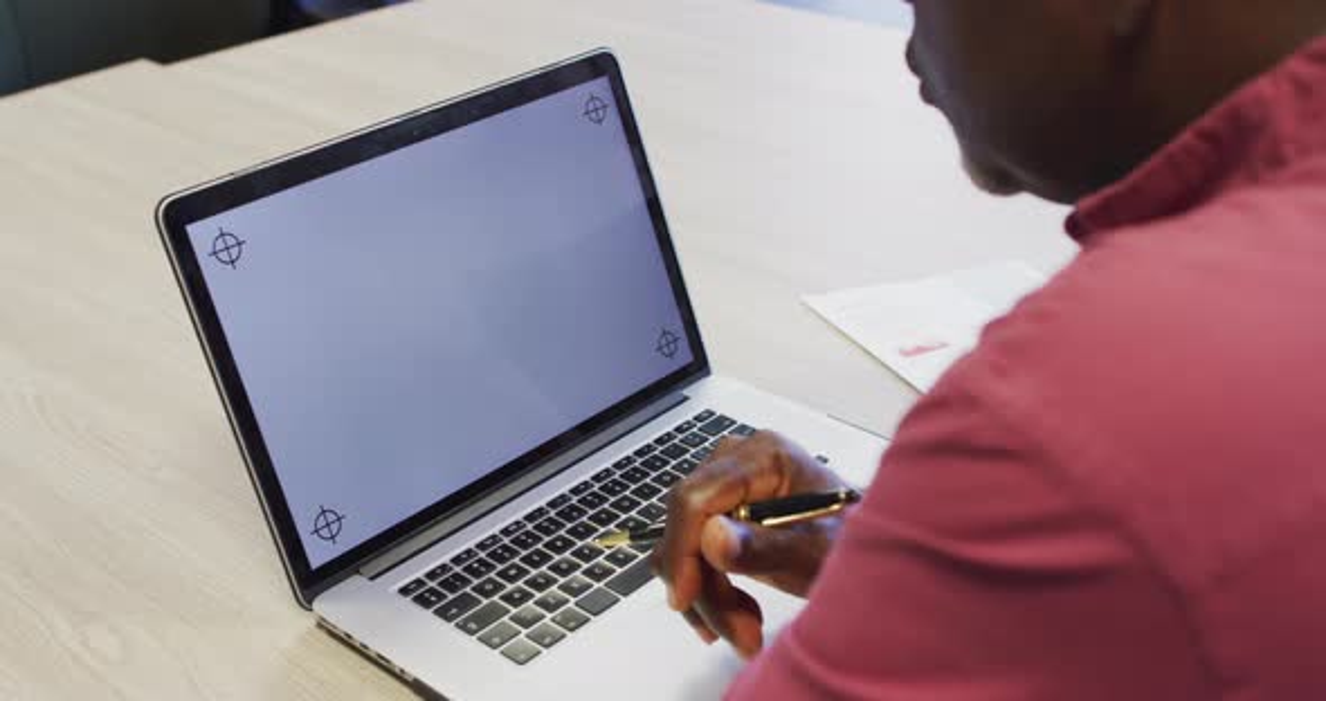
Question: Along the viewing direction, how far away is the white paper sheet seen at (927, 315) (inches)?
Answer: 62.2 in.

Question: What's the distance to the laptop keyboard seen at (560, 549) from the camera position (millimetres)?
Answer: 1287 mm.

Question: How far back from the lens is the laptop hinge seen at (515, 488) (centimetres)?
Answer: 134.4 cm.

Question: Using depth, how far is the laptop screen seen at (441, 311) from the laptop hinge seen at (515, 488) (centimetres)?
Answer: 11.7 cm.

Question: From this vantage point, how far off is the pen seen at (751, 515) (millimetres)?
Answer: 1200 mm.

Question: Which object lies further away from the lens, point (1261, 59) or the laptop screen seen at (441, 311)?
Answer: The laptop screen seen at (441, 311).

